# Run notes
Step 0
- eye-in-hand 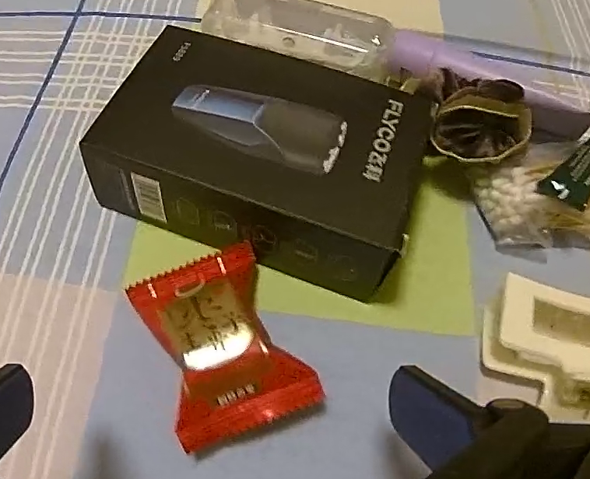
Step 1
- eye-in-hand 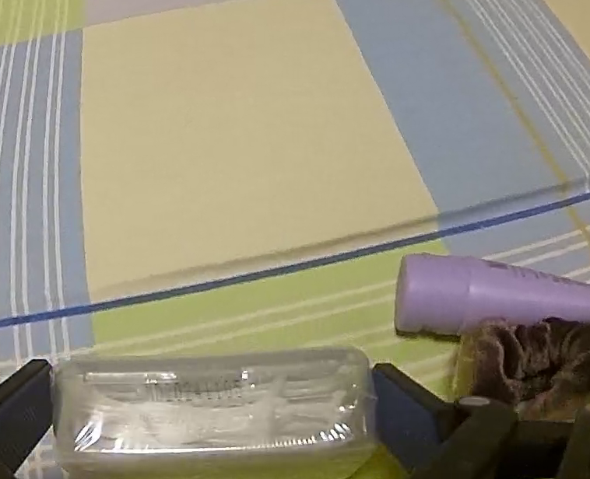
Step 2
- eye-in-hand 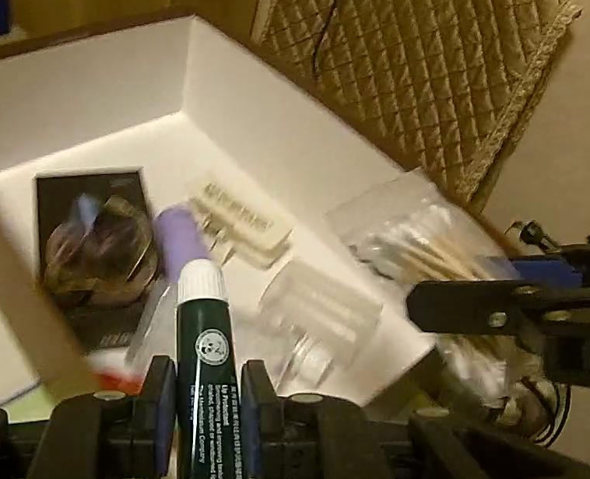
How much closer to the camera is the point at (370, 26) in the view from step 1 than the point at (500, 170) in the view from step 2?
49 centimeters.
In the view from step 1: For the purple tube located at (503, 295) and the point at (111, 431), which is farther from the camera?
The purple tube located at (503, 295).
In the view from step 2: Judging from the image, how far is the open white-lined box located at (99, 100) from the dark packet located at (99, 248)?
21 centimeters.
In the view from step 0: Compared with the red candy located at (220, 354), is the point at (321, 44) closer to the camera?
No.
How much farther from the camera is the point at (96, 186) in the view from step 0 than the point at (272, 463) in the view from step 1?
11 centimeters.
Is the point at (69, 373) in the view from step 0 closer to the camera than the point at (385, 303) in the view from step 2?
Yes.
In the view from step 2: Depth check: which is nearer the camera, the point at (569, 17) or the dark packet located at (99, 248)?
The dark packet located at (99, 248).
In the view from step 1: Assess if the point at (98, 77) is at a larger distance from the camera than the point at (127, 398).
Yes.
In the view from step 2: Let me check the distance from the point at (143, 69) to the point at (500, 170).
54 centimeters.
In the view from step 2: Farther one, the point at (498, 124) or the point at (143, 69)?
The point at (498, 124).
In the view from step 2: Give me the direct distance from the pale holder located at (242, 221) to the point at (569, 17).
48 centimeters.
